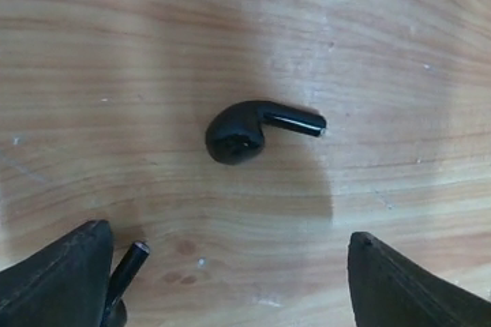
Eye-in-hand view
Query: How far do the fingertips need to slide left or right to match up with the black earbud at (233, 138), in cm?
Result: Right 0.2 centimetres
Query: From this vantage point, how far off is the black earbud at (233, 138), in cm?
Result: ~13.7 centimetres
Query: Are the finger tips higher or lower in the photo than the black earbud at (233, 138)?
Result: Lower
